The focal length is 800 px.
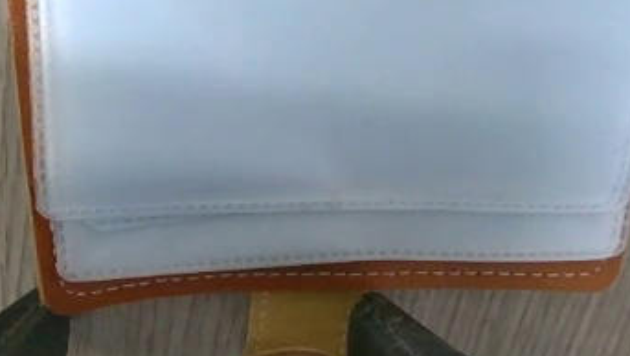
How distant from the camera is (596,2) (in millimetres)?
121

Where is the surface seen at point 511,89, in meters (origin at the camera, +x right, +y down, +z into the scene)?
(0.029, -0.013, 0.124)

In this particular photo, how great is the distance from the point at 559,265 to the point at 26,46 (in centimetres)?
9.2

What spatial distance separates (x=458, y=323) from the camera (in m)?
0.156

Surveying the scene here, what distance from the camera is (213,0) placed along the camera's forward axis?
0.113m

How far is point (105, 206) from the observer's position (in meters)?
0.121

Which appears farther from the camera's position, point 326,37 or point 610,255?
point 610,255

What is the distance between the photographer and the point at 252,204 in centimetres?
12.6

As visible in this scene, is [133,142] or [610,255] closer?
[133,142]

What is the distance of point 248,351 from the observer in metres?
0.131

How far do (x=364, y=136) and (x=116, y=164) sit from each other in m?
0.038

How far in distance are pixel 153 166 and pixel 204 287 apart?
2.4cm

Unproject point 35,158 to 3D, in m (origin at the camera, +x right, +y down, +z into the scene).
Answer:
(-0.043, -0.003, 0.117)

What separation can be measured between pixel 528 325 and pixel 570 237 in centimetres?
2.9

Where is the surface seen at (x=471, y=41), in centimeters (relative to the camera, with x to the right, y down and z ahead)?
(2.2, -2.0, 12.1)

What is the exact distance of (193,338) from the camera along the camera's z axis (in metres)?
0.152

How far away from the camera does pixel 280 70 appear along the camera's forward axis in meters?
0.118

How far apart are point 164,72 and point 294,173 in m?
0.026

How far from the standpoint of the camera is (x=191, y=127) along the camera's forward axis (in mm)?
119
